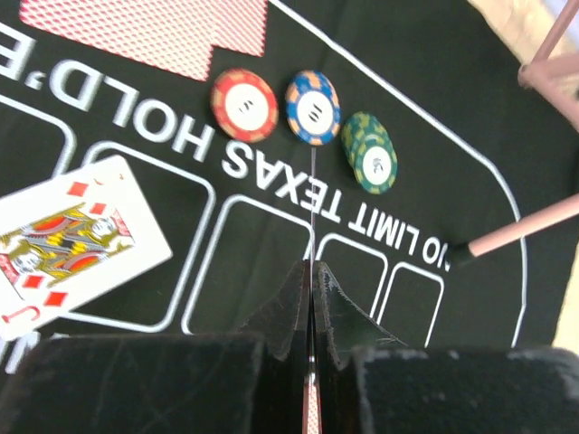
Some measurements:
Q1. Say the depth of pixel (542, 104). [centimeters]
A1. 42.3

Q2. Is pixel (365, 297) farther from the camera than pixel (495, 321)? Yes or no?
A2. no

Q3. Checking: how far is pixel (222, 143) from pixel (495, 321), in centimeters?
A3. 34.6

